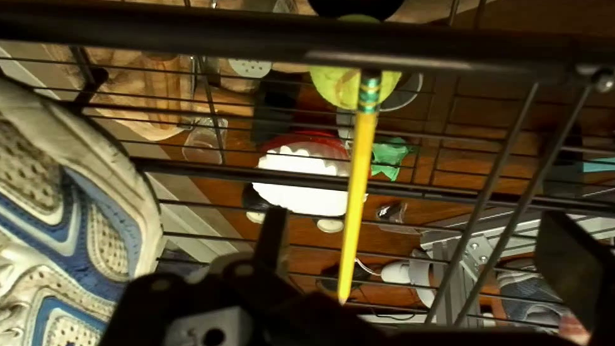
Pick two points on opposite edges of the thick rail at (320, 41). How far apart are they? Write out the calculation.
True span ≈ 1.3 cm
Edge pixels: (318, 65), (322, 19)
Span in pixels = √((322 − 318)² + (65 − 19)²) = 46 px
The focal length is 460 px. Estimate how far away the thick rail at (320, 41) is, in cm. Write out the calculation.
Depth = focal length × true span ÷ span in pixels = 460 × 1.3 ÷ 46 = 13.0 cm
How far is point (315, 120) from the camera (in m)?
0.571
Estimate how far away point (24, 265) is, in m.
0.166
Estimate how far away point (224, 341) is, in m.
0.116
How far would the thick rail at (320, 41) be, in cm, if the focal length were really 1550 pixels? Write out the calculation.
Depth = focal length × true span ÷ span in pixels = 1550 × 1.3 ÷ 46 = 43.8 cm
